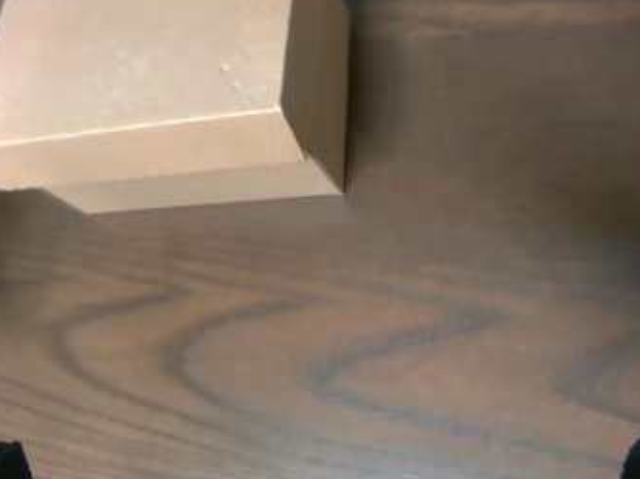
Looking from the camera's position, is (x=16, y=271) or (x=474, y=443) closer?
(x=474, y=443)

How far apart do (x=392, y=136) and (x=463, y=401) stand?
6.52 inches

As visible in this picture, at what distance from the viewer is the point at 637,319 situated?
31.3 centimetres

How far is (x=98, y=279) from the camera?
42.4 centimetres

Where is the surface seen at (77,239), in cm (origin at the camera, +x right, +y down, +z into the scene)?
(-17.2, 0.0, 44.0)

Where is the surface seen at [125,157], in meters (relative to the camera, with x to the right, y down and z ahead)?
(-0.102, -0.043, 0.328)

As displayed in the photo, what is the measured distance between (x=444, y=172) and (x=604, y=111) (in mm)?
95

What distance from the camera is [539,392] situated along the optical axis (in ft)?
1.039

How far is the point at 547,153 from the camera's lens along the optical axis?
0.355 m

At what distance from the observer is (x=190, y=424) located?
0.371m

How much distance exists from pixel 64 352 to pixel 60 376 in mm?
17

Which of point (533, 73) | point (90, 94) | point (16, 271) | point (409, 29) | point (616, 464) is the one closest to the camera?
point (616, 464)

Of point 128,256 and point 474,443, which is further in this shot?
point 128,256

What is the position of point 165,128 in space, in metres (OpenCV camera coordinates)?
(-0.075, -0.054, 0.304)

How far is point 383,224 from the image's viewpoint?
37.3 cm

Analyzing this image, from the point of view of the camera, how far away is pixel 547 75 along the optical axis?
0.370 meters

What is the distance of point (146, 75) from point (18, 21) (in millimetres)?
112

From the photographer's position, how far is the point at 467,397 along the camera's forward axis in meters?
0.327

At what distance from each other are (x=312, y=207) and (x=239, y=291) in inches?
2.74

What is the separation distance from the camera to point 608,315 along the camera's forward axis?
0.318 meters

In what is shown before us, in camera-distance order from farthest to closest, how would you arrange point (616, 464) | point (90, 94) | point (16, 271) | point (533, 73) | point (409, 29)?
point (16, 271) → point (409, 29) → point (533, 73) → point (90, 94) → point (616, 464)

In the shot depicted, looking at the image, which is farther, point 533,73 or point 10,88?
point 533,73
